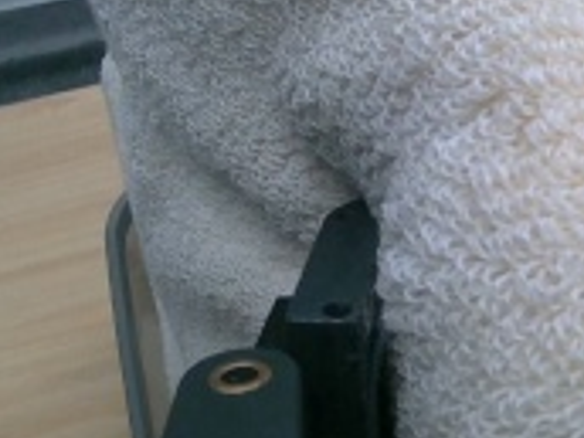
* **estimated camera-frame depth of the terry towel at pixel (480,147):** 0.073 m
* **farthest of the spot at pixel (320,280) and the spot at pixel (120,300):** The spot at pixel (120,300)
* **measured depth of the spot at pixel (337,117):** 0.087 m
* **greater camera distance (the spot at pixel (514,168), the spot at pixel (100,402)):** The spot at pixel (100,402)
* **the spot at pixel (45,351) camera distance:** 0.399 m
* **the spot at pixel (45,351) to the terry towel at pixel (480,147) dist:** 0.362 m
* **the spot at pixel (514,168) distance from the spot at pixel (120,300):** 0.247 m
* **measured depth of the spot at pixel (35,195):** 0.466 m
